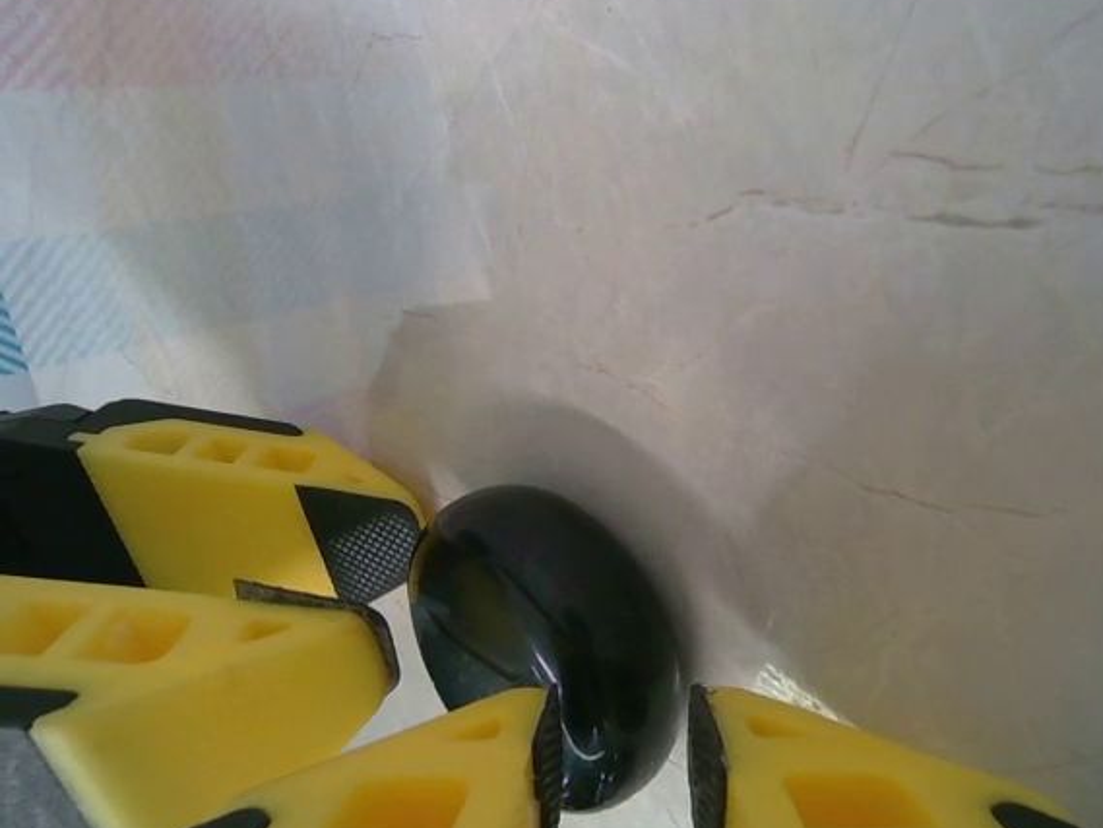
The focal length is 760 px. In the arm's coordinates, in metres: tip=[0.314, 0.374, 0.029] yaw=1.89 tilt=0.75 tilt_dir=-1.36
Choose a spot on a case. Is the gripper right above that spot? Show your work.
Case: at (553, 621)
Spot straight below the gripper: (639, 714)
Offset right in the image ≈ -0.010 m
Offset up in the image ≈ 0.011 m
Image right, in the arm's axes = (cos(yaw), sin(yaw)) = (cos(1.89), sin(1.89)) = (-0.314, 0.949)
Image up, in the arm's axes = (-sin(yaw), cos(yaw)) = (-0.949, -0.314)
Move = offset right × image right + offset up × image up = -0.010 × (-0.314, 0.949) + 0.011 × (-0.949, -0.314) = (-0.007, -0.013) m
Goal = tip + move = (0.314, 0.374) + (-0.007, -0.013) = (0.307, 0.361) m
Distance to move = √((-0.007)² + (-0.013)²) = 0.015 m
Lined up (within 0.02 m)? 0.015 < 0.02, so yes
